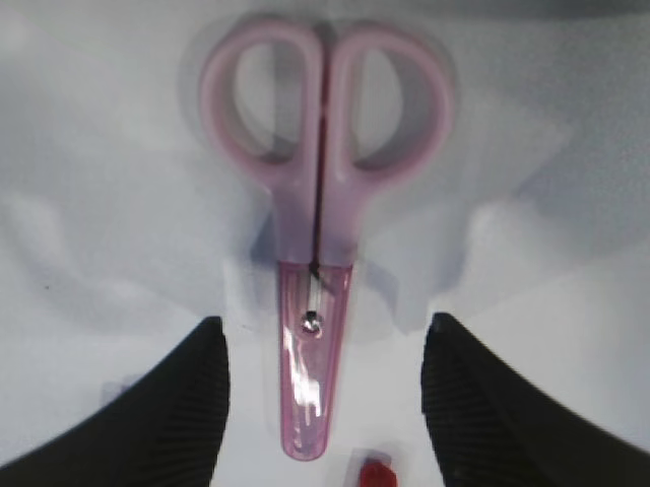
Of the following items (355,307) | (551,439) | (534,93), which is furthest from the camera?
(355,307)

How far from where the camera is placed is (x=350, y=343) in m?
0.136

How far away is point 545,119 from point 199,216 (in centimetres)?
8.2

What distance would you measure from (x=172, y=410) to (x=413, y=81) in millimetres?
77

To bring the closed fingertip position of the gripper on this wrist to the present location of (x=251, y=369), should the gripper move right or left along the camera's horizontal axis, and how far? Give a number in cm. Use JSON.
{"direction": "left", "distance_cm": 2.0}

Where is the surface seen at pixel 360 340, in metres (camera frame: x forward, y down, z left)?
(0.136, 0.032, -0.009)

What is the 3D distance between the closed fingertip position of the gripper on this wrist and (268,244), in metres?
0.025

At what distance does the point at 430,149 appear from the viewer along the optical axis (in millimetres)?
110

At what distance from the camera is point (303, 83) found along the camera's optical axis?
10.5cm

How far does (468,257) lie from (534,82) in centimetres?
4.3

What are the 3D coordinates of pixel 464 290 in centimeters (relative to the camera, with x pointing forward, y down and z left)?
(12.7, 1.7, -3.5)

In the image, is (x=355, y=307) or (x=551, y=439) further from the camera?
(x=355, y=307)

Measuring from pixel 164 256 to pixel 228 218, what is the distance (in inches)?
0.81

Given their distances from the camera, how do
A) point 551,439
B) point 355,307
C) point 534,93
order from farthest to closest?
1. point 355,307
2. point 534,93
3. point 551,439

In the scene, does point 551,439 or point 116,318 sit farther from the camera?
point 116,318

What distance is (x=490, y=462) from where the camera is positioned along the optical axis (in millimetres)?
77

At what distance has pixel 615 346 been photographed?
13.2 cm

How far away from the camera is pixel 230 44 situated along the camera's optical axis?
0.102 m

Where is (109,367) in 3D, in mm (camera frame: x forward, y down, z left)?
(145, 42, 63)

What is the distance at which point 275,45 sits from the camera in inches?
4.03

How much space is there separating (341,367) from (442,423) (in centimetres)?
4.2

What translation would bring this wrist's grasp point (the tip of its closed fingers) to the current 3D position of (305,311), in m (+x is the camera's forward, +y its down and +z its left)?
(0.006, -0.003, 0.004)

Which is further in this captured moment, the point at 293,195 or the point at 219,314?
the point at 219,314

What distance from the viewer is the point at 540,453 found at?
0.066m

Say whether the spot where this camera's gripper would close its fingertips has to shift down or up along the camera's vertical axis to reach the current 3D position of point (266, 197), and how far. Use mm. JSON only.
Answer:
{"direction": "up", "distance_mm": 32}

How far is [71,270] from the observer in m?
0.131

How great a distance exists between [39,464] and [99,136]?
72 mm
